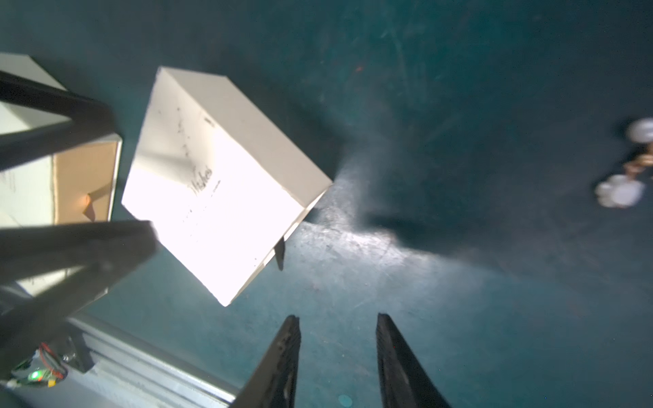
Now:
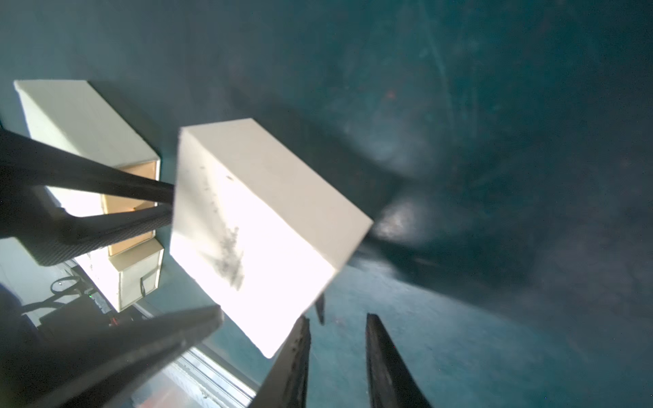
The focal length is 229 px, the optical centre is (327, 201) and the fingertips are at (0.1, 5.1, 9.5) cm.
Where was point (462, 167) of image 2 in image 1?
[416, 126]
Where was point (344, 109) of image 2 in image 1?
[320, 82]
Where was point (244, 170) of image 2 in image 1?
[221, 116]
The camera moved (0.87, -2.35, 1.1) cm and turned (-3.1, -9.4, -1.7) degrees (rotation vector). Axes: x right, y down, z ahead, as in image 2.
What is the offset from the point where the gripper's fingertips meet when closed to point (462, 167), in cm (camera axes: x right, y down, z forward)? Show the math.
In image 1: (416, 126)
Lens distortion: small
With the camera's turn undone = (416, 126) rotated by (3.1, 9.4, 1.7) degrees = (468, 108)
Shift in y = 108 - 167 = -59 px
Pixels from centre = 108 - 201 = -93 px
Depth = (focal length * move down - pixels from centre * move ahead) / shift = (229 * (-2.35) - (-93) * 1.1) / (-59) = (-538.15 - (-102.3)) / (-59) = -435.85 / (-59) = 7.4 cm
Right of the camera = (x - centre x) * depth / focal length = (462 - 327) * 7.4 / 229 = 4.4 cm
Down from the camera = (y - centre y) * depth / focal length = (167 - 201) * 7.4 / 229 = -1.1 cm
From the fingertips = (right, down, depth) - fingertips = (4.4, -1.1, 7.4) - (0.1, 5.1, 9.5) = (4.3, -6.2, -2.1) cm
Between the fingers? no
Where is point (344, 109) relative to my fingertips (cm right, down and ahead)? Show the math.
In image 1: (320, 82)
Lens distortion: small, but non-square pixels can throw off triangulation
Depth by eye: about 9.4 cm
Right of the camera: about 0.7 cm
Down from the camera: about -3.5 cm
From the fingertips = (right, down, depth) - fingertips = (0.7, -3.5, 9.4) - (0.1, 5.1, 9.5) = (0.6, -8.6, -0.1) cm
Between the fingers? no
